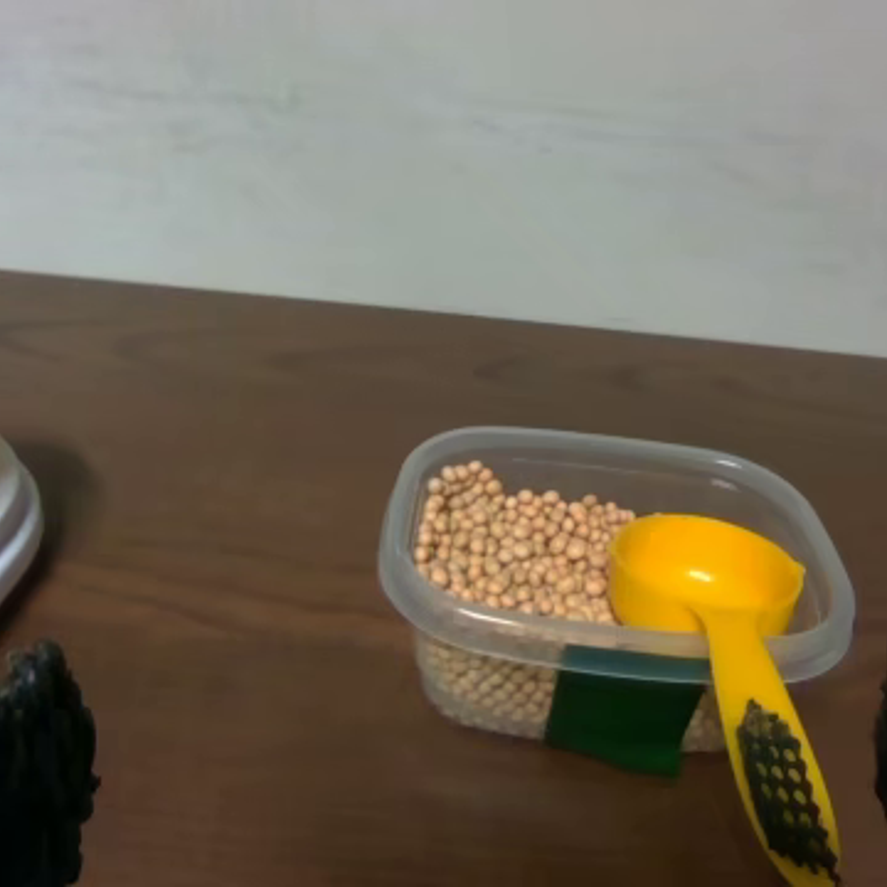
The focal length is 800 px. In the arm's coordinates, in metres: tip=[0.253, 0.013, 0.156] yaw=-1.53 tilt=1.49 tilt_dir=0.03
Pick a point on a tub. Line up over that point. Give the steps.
Tub: at (612, 592)
Spot straight below the gripper: below the image
Error right in the image ≈ 0.060 m
Error up in the image ≈ 0.156 m
Image right, in the arm's axes = (cos(yaw), sin(yaw)) = (cos(-1.53), sin(-1.53)) = (0.041, -0.999)
Image up, in the arm's axes = (-sin(yaw), cos(yaw)) = (0.999, 0.041)
Move = error right × image right + error up × image up = 0.060 × (0.041, -0.999) + 0.156 × (0.999, 0.041) = (0.158, -0.054) m
New position = tip + move = (0.253, 0.013) + (0.158, -0.054) = (0.411, -0.041) m
Distance to move = √(0.158² + (-0.054)²) = 0.167 m
Lined up before moving (within 0.02 m)? 0.167 ≥ 0.02, so no
